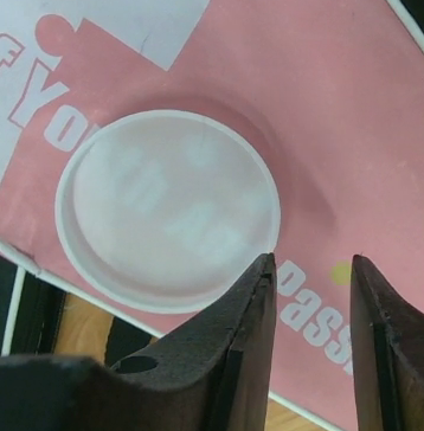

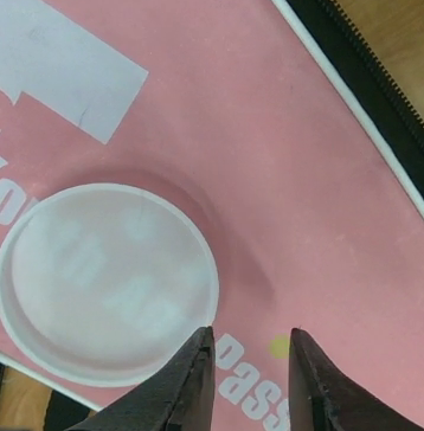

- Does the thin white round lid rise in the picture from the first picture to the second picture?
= no
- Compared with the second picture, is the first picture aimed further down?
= yes
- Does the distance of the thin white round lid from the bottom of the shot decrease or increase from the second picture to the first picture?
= increase
